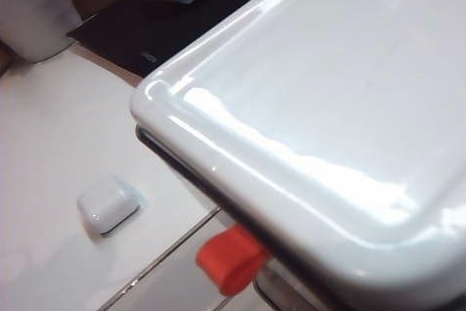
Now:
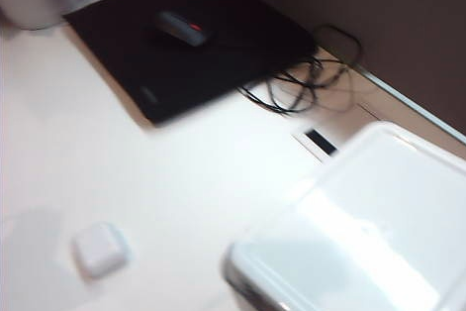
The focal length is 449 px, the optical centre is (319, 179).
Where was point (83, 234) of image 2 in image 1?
[85, 190]
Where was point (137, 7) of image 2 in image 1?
[133, 1]
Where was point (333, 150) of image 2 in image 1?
hidden
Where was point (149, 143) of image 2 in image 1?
hidden
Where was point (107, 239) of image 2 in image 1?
[110, 187]
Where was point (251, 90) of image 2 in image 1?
hidden
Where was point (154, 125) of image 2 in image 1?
hidden
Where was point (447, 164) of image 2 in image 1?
out of view
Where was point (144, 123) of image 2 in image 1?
hidden
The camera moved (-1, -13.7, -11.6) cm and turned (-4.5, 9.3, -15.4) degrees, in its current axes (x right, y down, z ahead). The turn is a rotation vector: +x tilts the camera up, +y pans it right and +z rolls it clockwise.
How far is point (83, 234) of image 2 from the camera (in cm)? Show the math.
Match in image 1: (85, 190)
Lens distortion: small
Corrected for the turn = (85, 190) rotated by (4.5, -9.3, 15.4) degrees = (-7, 74)
Shift in y = 74 − 234 = -160 px
Pixels from centre = 74 − 179 = -105 px
Depth = (focal length × move down − pixels from centre × move ahead) / shift = (449 × (-13.7) − (-105) × (-11.6)) / (-160) = (-6151.3 − 1218) / (-160) = -7369.3 / (-160) = 46.1 cm
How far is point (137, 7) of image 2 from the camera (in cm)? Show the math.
Match in image 1: (133, 1)
Lens distortion: small
Corrected for the turn = (133, 1) rotated by (4.5, -9.3, 15.4) degrees = (99, -116)
Shift in y = -116 − 7 = -123 px
Pixels from centre = -116 − 179 = -295 px
Depth = (focal length × move down − pixels from centre × move ahead) / shift = (449 × (-13.7) − (-295) × (-11.6)) / (-123) = (-6151.3 − 3422) / (-123) = -9573.3 / (-123) = 77.8 cm
